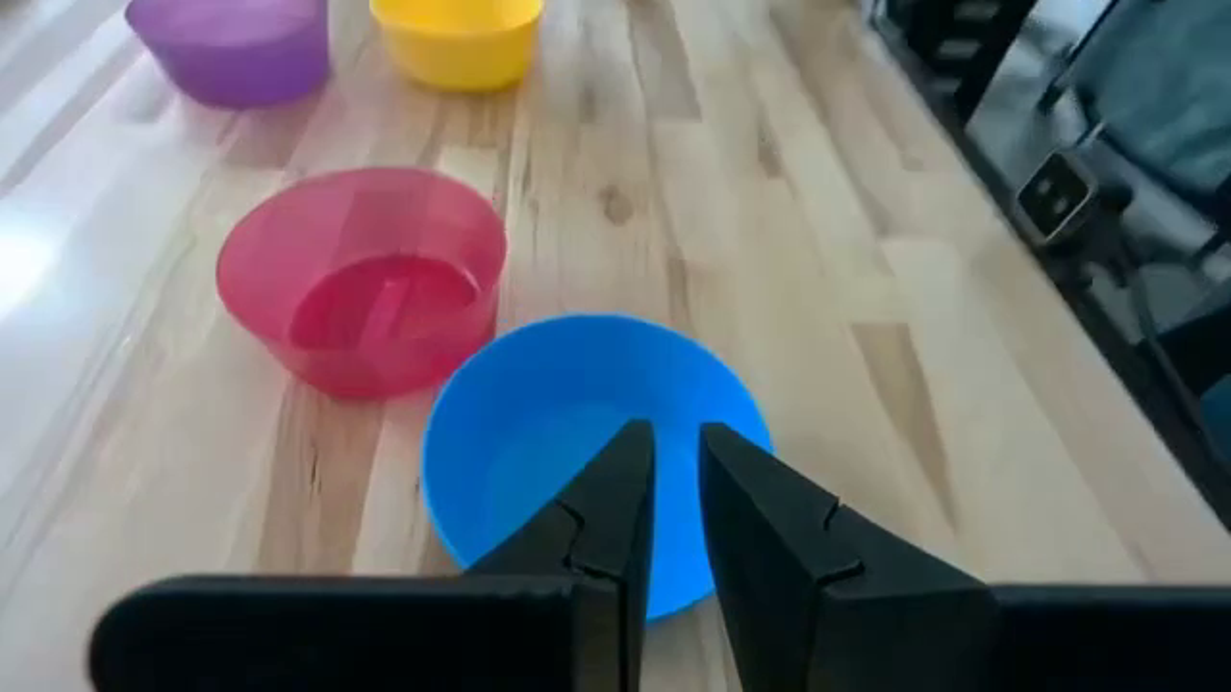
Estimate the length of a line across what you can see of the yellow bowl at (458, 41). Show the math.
Real size ≈ 9.9 cm
Opposite edges: (387, 45), (533, 45)
Apparent size = 533 - 387 = 146 px
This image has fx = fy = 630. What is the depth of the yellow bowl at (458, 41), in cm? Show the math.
Depth = focal length · real size / apparent size = 630 · 9.9 / 146 = 42.7 cm
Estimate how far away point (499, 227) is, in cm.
31.0
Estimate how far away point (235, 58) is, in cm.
37.9
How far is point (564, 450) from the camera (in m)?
0.262
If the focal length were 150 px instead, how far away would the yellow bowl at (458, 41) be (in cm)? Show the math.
Depth = focal length · real size / apparent size = 150 · 9.9 / 146 = 10.2 cm
